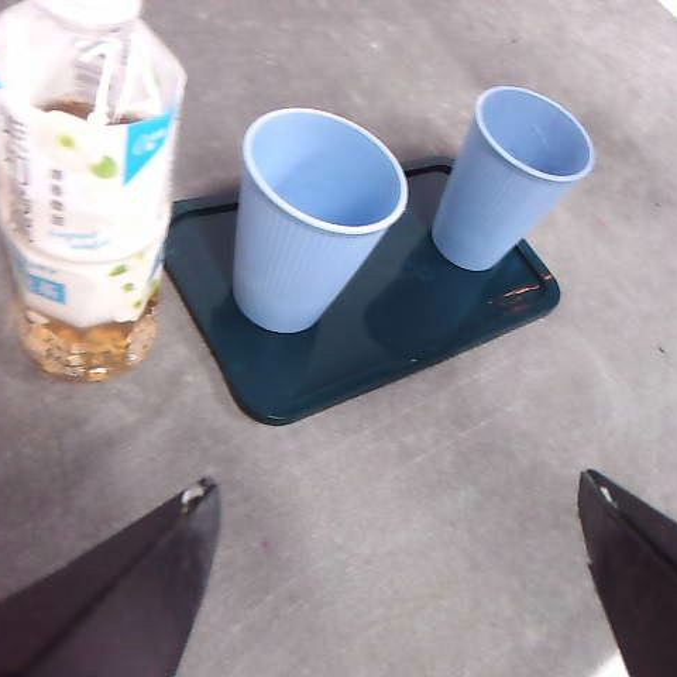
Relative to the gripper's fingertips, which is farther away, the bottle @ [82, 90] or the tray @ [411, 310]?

The tray.

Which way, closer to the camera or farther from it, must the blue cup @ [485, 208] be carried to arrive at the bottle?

Closer.

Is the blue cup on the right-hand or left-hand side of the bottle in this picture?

Right.

